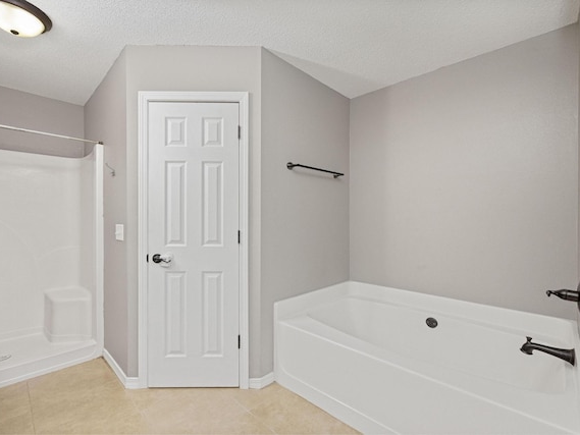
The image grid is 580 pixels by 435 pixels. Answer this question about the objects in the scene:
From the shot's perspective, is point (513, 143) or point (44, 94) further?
point (44, 94)

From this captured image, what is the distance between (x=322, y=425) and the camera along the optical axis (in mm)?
1805

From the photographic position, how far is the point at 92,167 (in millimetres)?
2802

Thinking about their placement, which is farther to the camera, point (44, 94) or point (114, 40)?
point (44, 94)

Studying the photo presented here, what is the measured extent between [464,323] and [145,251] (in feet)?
7.30

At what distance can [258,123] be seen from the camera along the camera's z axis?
215cm

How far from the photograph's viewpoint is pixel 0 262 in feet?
8.87

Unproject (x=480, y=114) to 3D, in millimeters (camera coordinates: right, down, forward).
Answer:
(1336, -723, 2267)

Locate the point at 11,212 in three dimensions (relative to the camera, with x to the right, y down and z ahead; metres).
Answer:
(-2.50, -0.04, 2.75)

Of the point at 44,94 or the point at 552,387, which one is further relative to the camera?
the point at 44,94

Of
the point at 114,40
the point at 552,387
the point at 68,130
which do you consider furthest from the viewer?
the point at 68,130

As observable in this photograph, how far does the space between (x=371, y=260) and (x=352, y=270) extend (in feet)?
0.74

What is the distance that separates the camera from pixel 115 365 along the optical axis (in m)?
2.34

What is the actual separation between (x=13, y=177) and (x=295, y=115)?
258cm

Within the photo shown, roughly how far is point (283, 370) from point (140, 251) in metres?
1.28

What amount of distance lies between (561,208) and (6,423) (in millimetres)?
3484

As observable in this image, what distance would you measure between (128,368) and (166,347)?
0.31 meters

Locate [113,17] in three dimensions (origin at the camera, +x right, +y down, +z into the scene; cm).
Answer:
(-103, -116, 180)

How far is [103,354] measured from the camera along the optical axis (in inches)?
101

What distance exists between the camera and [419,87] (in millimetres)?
2567

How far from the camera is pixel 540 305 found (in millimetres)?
2043

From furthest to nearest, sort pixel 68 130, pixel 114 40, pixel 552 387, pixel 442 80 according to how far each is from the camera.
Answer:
pixel 68 130, pixel 442 80, pixel 114 40, pixel 552 387

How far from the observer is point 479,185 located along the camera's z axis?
7.48 feet
